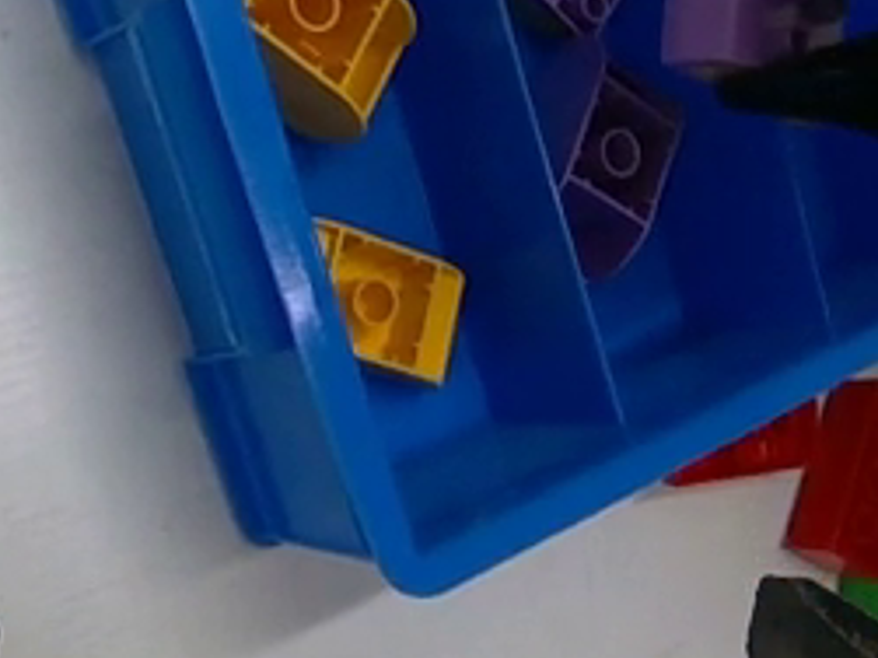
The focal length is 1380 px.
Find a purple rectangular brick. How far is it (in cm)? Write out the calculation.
Location: (743, 8)
Edges: (666, 5), (844, 5)
Size in pixels = 844 − 666 = 178 px
True size ≈ 4.5 cm
Depth = focal length × true size / size in pixels = 1380 × 4.5 / 178 = 34.9 cm
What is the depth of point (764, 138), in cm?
39.2
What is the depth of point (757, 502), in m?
0.471
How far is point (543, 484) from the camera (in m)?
0.324
